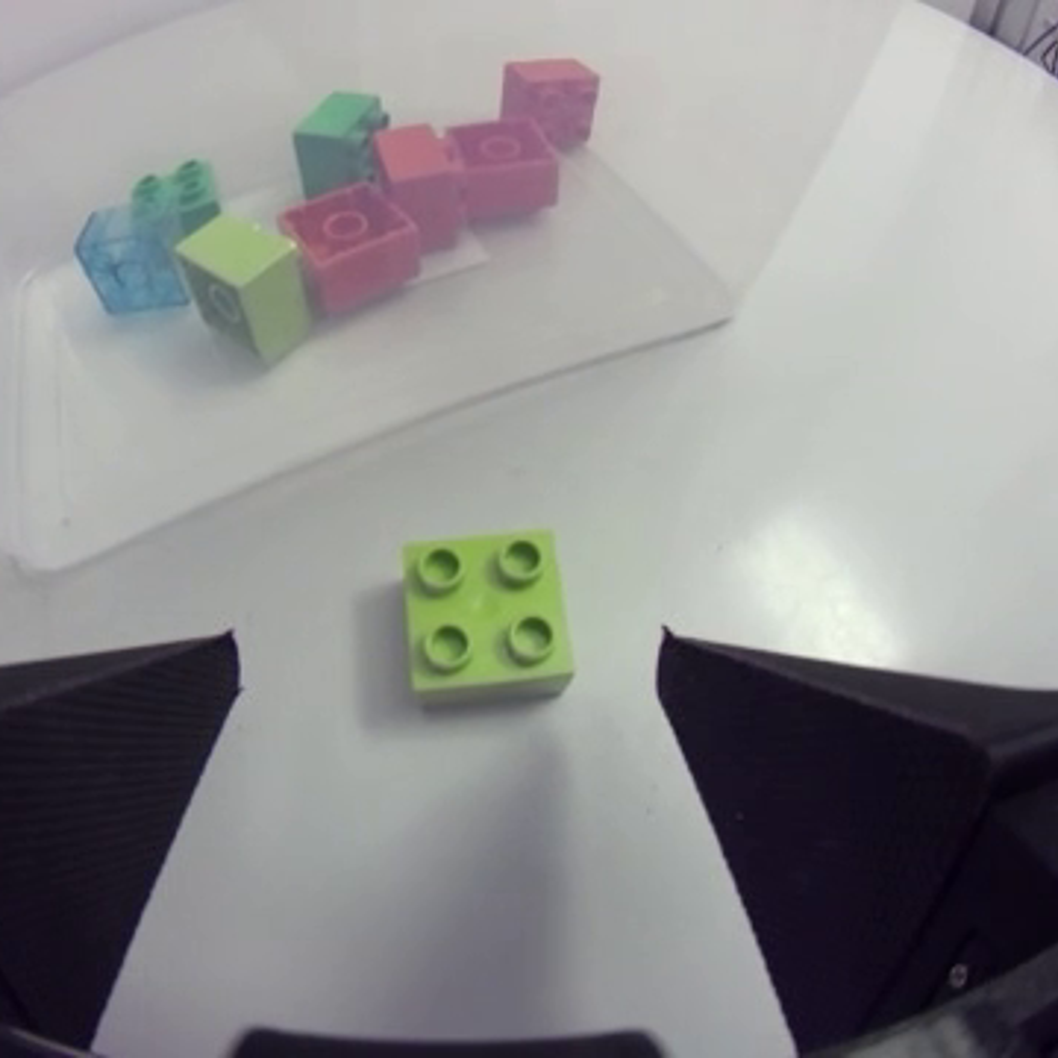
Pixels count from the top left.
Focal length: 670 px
> What width must the gripper clear to close on the lime green duplo brick at pixel <486, 615>?
Looks like 0.032m.
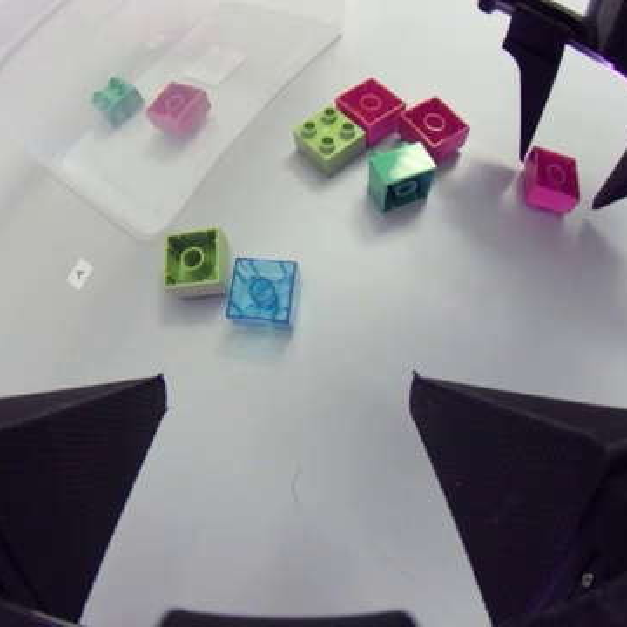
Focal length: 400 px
> What width must the gripper clear to close on the blue brick at pixel <263, 291>?
Looks like 0.033m.
